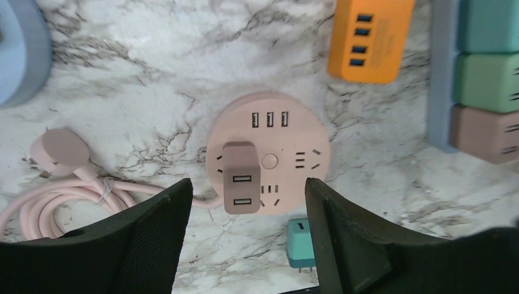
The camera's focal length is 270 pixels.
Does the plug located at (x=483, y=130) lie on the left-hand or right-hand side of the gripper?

right

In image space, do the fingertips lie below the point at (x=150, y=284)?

no

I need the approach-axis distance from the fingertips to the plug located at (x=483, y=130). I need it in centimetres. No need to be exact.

6 cm

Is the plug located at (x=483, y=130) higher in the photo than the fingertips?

yes

